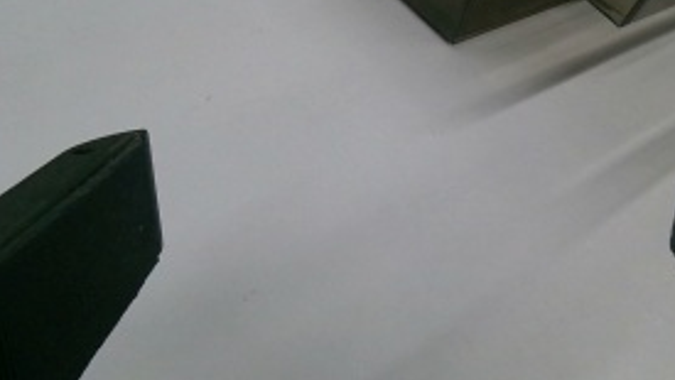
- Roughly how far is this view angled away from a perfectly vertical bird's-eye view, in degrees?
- 36°
